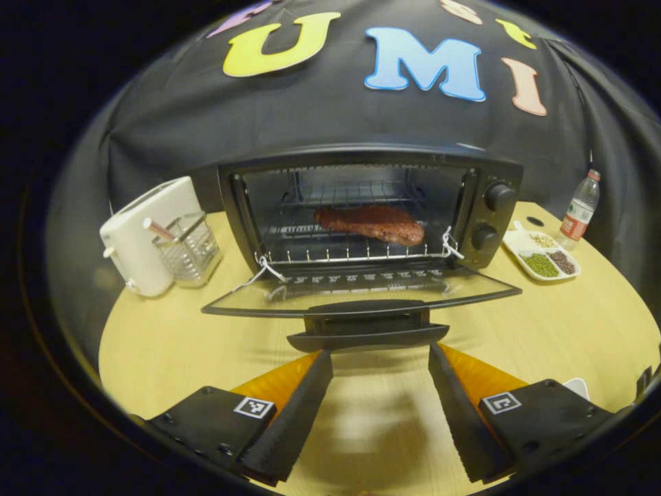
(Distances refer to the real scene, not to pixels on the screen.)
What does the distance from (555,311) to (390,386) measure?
29.2cm

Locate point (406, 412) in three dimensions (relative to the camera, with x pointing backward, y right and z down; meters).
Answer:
(-0.148, 0.063, 0.183)

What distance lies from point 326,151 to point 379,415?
29.7cm

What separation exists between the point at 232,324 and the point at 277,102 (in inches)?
22.63

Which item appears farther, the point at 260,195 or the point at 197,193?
the point at 197,193

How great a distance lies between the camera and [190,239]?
321 mm

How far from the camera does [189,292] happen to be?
340 mm

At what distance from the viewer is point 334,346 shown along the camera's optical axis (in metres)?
0.141

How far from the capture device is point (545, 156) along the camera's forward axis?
436 mm

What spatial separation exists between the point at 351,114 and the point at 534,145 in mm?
645

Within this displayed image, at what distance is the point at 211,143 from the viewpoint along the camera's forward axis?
0.498 meters

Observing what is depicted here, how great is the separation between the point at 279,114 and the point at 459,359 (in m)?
0.644

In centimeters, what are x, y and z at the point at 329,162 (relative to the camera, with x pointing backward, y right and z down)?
(-20.0, -0.4, -9.4)

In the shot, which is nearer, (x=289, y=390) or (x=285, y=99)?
(x=289, y=390)

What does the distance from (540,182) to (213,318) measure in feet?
3.389

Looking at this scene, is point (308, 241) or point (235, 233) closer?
point (235, 233)

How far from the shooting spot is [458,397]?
0.064 metres

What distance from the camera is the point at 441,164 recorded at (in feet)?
0.633

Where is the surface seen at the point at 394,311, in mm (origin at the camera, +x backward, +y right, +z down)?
(-137, 41, 48)

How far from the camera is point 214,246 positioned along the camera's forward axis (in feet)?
1.311

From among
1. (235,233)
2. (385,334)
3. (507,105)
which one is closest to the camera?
(385,334)

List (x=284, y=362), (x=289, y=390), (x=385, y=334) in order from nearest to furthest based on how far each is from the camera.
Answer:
1. (x=289, y=390)
2. (x=385, y=334)
3. (x=284, y=362)

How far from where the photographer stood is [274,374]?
0.107 m
